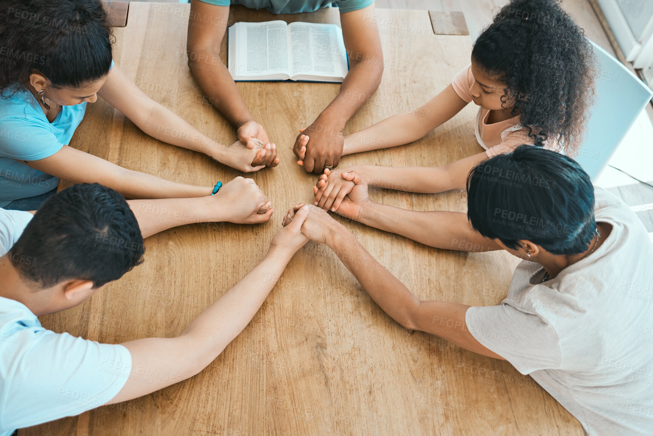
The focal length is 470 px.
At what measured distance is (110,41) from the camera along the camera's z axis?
1.12m

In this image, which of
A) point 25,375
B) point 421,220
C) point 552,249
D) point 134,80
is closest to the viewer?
point 25,375

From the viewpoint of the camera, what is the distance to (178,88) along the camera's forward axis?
140cm

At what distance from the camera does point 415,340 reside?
1.01m

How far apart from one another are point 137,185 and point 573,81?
3.62ft

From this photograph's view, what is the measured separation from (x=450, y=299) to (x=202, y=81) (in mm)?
916

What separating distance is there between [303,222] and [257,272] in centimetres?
17

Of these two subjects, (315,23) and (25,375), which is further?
(315,23)

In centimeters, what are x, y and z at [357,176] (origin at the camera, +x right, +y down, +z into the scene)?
(8, -11, 123)

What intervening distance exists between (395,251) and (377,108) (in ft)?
1.64

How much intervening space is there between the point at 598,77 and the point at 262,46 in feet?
3.14

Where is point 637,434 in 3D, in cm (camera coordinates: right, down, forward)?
(59, 41, 90)

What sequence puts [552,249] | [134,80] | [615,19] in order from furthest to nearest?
[615,19], [134,80], [552,249]

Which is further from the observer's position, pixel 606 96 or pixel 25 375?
pixel 606 96

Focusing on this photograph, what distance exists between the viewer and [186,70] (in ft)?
4.71

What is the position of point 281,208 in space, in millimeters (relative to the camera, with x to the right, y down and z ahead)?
(-115, -25, 1207)

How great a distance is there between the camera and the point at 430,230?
3.78ft

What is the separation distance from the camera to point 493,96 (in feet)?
3.86

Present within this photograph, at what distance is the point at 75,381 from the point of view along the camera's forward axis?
29.3 inches

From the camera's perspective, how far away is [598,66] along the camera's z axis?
1225 mm

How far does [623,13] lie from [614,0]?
0.13 m

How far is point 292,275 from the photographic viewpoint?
1.09m
